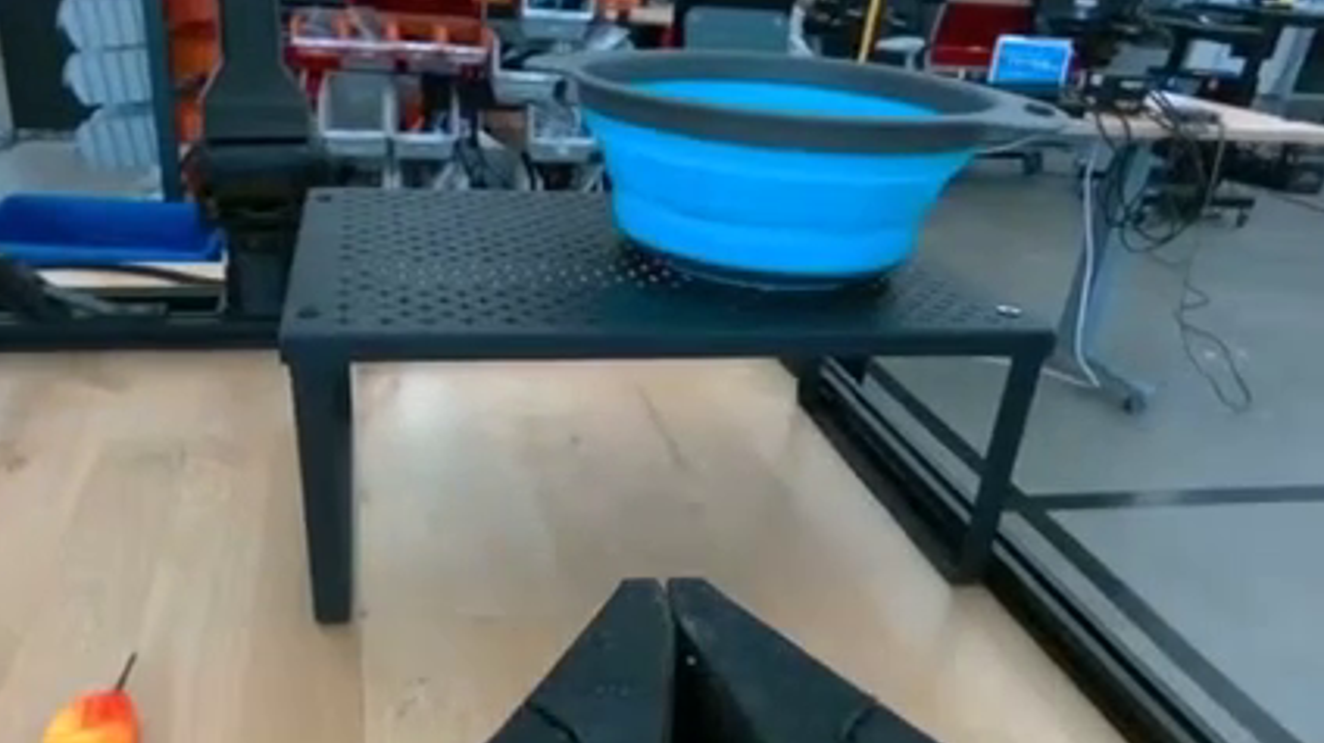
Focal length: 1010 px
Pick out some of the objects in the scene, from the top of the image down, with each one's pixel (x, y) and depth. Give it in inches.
1. computer monitor: [1019, 63]; 100.5 in
2. blue collapsible colander: [788, 170]; 15.7 in
3. black metal rack: [379, 276]; 17.1 in

